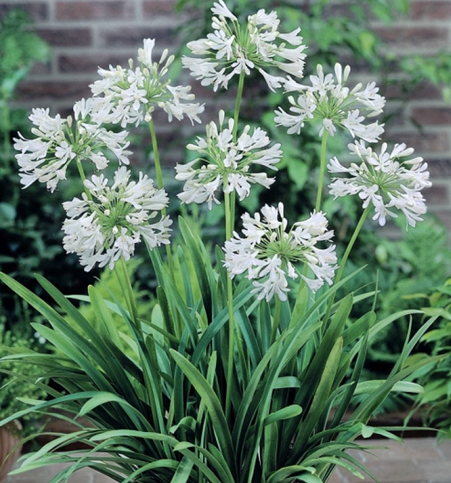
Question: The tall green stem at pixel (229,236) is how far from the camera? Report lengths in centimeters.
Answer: 170cm or so.

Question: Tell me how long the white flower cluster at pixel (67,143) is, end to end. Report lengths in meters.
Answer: 0.16m.

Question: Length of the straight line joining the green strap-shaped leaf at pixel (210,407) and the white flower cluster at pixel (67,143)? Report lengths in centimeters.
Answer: roughly 42cm

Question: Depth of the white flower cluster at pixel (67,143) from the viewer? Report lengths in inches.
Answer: The depth is 66in.

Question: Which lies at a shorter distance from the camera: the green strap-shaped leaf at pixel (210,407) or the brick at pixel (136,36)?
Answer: The green strap-shaped leaf, by the look of it.

